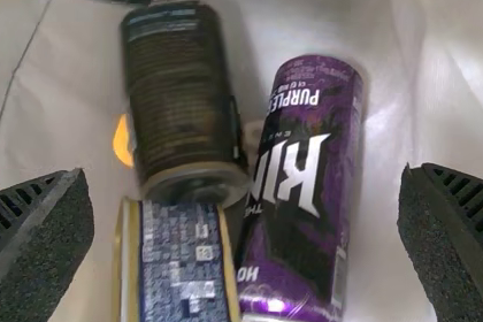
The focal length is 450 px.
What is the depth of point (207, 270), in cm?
20.8
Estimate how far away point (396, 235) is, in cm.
26.5
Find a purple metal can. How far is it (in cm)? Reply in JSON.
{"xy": [291, 259], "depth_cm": 20.4}
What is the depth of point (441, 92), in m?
0.31
